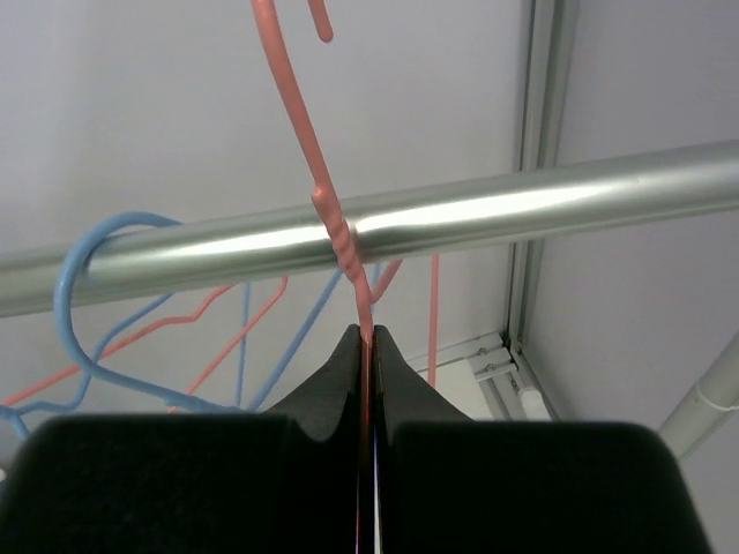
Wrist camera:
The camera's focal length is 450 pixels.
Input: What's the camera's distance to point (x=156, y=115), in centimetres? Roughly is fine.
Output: 35 cm
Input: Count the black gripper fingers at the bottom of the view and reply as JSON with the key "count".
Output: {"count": 2}
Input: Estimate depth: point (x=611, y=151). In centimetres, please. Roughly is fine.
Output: 38 cm
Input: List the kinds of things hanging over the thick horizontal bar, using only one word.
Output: Cords
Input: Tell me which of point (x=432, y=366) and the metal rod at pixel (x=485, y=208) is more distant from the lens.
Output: Point (x=432, y=366)
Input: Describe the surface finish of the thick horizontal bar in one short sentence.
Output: The bar is smooth and shiny, with a bright streak of reflected light along it.
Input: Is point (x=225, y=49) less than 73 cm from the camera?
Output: Yes
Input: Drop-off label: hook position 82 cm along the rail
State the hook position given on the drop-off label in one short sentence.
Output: The hook position is 82 cm along the rail.
